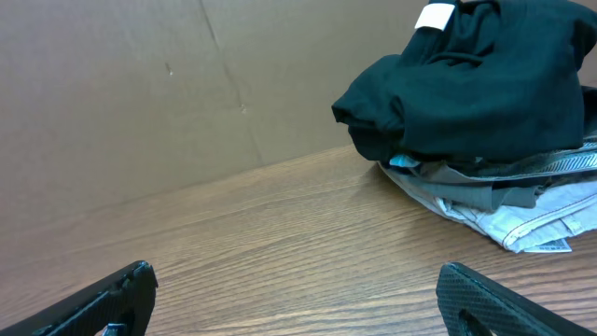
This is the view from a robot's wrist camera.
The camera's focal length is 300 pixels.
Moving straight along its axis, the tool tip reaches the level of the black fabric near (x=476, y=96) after 18.1 cm.
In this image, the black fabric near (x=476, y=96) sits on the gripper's right.
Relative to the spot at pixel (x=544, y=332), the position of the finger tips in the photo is higher.
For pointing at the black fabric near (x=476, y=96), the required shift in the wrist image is up.
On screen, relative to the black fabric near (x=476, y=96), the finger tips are lower.
